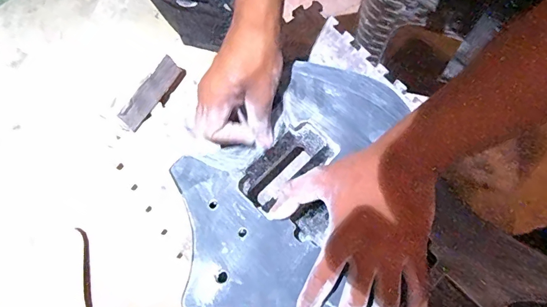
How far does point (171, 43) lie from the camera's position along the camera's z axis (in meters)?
1.033

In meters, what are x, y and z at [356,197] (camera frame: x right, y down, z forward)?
(0.071, 0.037, 0.341)

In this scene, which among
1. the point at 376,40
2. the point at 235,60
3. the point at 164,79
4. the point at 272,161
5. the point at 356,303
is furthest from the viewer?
the point at 376,40

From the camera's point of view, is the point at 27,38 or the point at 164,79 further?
the point at 27,38

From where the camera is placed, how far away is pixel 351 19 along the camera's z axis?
3.282 ft

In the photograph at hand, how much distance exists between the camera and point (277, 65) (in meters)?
0.375

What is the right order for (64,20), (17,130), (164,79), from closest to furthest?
(164,79)
(17,130)
(64,20)

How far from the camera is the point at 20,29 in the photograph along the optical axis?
1.021 m

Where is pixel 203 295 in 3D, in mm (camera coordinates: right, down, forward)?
(-59, 121, 357)

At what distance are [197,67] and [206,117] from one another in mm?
722

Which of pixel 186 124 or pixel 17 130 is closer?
pixel 186 124

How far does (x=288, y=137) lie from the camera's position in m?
0.411

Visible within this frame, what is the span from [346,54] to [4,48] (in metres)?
0.932

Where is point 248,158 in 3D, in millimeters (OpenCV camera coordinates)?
(-25, 5, 412)

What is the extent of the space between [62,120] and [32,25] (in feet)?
0.931

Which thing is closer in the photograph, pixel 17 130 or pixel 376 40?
pixel 376 40

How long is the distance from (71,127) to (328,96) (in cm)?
76.1

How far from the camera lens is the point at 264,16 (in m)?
0.353

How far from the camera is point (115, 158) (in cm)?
45.1

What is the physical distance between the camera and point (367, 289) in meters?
0.325

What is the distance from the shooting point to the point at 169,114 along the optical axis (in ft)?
1.498

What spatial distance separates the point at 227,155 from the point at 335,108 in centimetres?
12.2

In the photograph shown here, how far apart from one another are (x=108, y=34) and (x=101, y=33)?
1.8 centimetres
